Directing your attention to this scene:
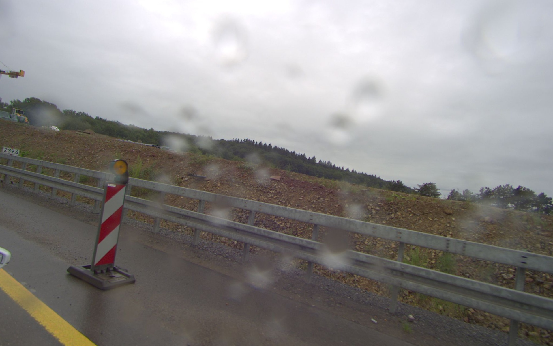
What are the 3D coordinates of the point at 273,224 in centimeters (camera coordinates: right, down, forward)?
(-13, 196, 1118)

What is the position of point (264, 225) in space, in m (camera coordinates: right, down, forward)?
(-0.48, 1.97, 11.12)

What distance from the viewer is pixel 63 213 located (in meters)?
7.47

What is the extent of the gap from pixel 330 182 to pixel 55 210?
10.7 m

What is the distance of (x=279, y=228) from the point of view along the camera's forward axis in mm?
10850

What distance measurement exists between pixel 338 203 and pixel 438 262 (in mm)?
4374

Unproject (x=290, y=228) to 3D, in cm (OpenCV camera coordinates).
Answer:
(52, 206, 1086)

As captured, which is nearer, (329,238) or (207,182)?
(329,238)

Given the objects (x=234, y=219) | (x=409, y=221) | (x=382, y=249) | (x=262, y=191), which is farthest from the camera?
(x=262, y=191)

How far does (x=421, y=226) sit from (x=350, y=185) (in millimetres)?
4205

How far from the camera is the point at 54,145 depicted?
26.5 meters

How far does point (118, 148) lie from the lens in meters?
22.5

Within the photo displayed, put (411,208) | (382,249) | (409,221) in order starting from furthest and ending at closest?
1. (411,208)
2. (409,221)
3. (382,249)

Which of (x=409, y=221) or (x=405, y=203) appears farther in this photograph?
(x=405, y=203)

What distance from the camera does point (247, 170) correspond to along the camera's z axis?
15.6 metres

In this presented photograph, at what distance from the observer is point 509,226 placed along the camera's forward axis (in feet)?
29.3

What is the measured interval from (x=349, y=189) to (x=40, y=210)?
10.7 meters

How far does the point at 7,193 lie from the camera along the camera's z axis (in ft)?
29.1

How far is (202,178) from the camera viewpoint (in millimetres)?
15193

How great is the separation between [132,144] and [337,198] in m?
18.4

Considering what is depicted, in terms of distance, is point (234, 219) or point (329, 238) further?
point (234, 219)

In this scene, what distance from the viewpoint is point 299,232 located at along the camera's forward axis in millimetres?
10517

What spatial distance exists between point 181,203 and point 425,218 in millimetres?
10337
